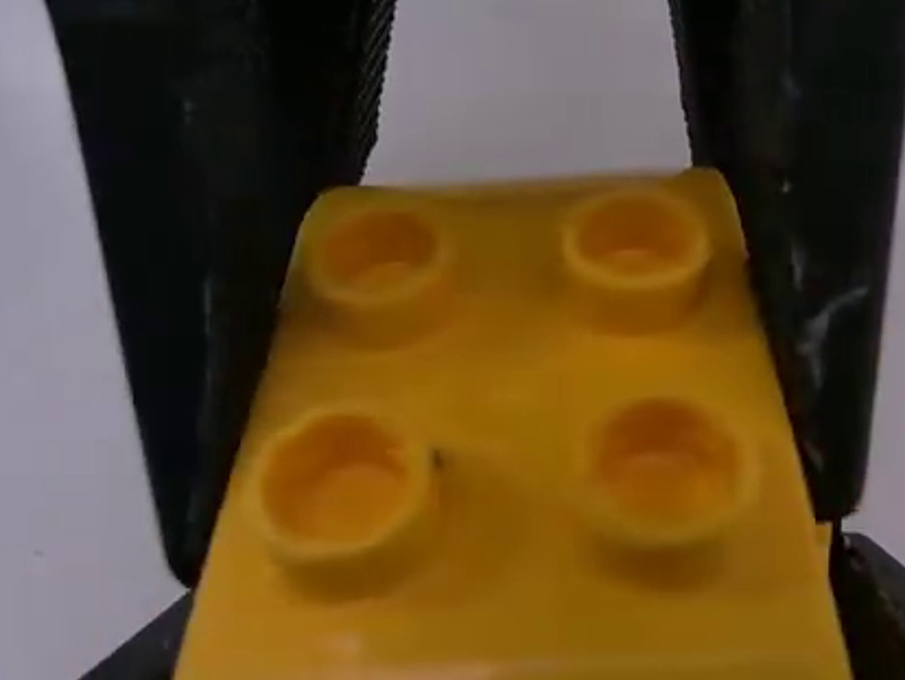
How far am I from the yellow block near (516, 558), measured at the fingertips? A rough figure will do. 2 in
